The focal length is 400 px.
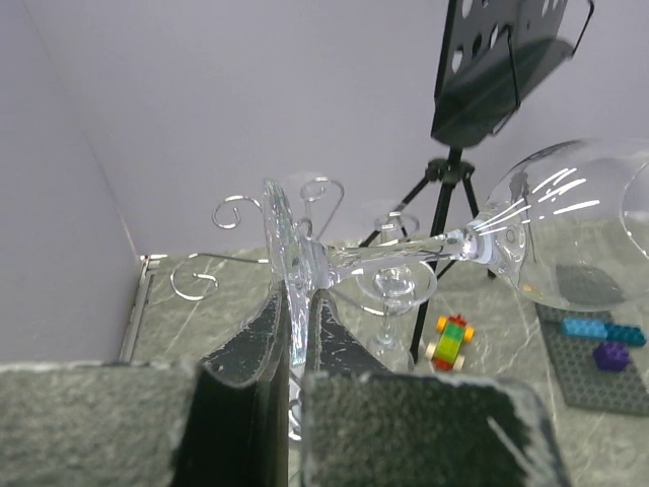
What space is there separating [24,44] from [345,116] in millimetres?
483

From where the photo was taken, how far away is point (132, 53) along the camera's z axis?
24.01 inches

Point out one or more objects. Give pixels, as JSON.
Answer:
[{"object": "bowl", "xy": [568, 223]}]

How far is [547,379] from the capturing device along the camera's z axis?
65.3 centimetres

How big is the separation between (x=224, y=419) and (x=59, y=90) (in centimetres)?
74.0

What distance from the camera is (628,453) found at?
1.868 ft

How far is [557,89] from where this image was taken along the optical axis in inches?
28.78

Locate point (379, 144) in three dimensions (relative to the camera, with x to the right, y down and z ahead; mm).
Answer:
(109, -195, 764)

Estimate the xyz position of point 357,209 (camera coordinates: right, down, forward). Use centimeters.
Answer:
(7.5, -7.9, 86.5)

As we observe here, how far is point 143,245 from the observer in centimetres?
86.7

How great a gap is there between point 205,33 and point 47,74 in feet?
0.783

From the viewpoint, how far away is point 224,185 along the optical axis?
2.589 ft

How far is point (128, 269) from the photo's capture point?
0.815m

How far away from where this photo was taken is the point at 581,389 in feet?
2.041

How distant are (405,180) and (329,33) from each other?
325 mm

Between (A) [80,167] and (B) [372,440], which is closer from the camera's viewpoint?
(B) [372,440]

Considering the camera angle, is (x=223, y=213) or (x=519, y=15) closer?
(x=519, y=15)

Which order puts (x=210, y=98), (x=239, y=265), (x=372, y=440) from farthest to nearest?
(x=239, y=265) → (x=210, y=98) → (x=372, y=440)
